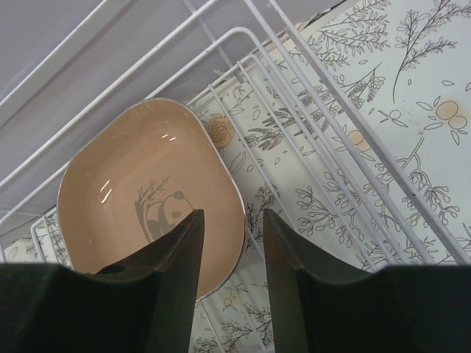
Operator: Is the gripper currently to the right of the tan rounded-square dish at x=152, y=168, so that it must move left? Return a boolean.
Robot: True
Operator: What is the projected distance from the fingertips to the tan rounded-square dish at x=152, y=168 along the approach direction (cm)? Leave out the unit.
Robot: 7.9
